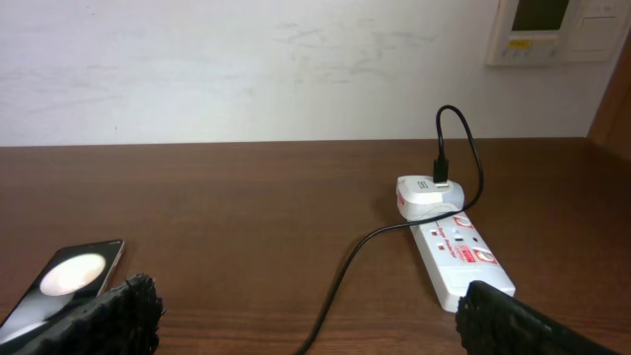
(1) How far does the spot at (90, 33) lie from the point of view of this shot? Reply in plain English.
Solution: Looks like 524 mm.
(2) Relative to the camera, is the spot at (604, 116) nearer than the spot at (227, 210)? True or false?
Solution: false
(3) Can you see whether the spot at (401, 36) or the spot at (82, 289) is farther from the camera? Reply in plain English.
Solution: It would be the spot at (401, 36).
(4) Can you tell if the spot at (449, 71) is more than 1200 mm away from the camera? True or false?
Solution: false
